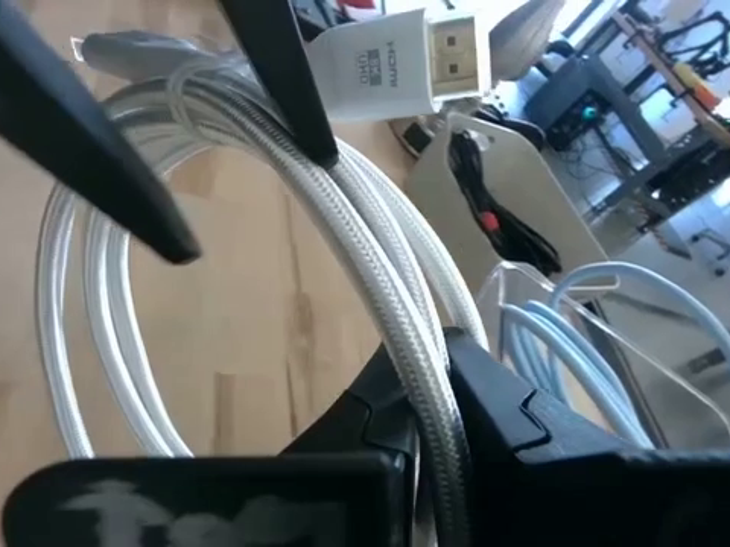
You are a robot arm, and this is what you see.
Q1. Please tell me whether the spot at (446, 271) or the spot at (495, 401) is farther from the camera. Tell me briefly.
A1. The spot at (446, 271), I'd say.

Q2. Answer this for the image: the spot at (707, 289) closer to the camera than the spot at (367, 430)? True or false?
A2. false

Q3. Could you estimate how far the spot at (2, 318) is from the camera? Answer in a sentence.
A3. I'd estimate 234 mm.

